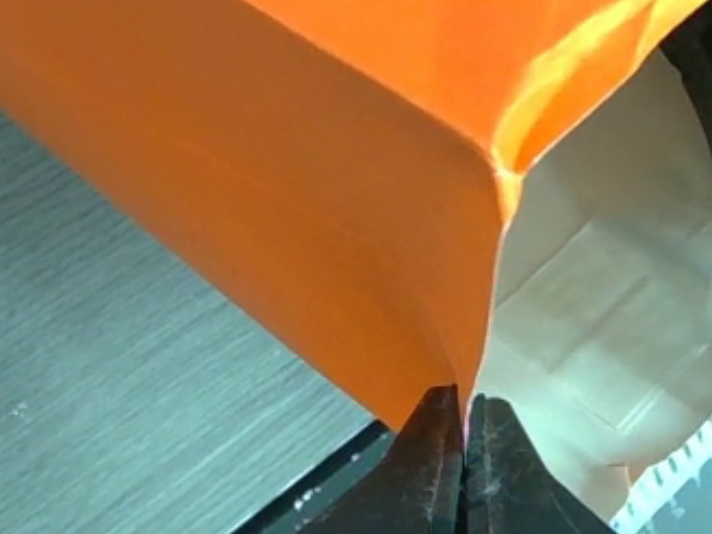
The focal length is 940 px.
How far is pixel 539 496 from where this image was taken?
0.309 feet

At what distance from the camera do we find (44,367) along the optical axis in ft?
1.082

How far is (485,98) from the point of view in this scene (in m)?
0.097

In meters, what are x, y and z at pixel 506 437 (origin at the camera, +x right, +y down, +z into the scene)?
(0.019, 0.021, 0.114)

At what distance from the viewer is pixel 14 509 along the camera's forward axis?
327 mm

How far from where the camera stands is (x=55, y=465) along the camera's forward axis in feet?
1.089

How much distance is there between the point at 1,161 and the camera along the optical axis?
1.055ft

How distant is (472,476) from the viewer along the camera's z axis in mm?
103

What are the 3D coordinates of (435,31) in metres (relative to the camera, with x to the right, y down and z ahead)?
(0.009, -0.026, 0.102)

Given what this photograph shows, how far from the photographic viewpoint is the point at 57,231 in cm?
33.0

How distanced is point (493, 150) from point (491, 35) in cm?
1.4

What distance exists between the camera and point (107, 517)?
34.0 cm

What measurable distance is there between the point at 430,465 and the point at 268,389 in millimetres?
263

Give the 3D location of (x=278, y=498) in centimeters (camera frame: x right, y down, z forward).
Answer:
(-2.9, 8.9, 36.6)

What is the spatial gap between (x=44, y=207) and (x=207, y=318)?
0.220ft
